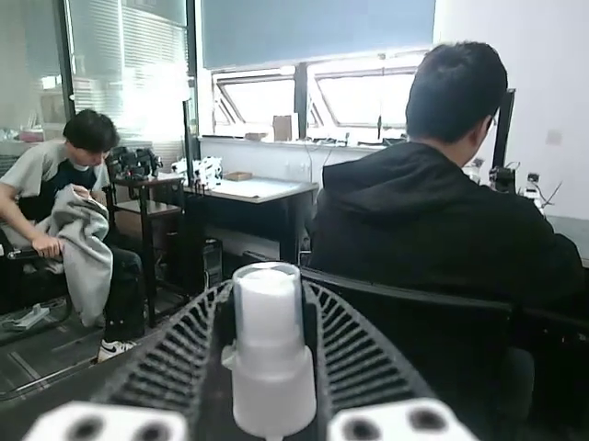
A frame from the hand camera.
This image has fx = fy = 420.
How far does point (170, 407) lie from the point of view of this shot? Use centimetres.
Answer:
Its depth is about 8.4 cm.
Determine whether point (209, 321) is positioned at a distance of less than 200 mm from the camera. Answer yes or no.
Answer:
Yes
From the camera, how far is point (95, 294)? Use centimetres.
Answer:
The depth is 169.6 cm.
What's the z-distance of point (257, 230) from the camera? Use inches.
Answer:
It's about 102.9 in away.
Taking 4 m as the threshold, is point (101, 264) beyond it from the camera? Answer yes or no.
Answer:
No
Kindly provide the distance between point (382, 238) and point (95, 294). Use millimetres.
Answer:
It comes to 1353 mm.
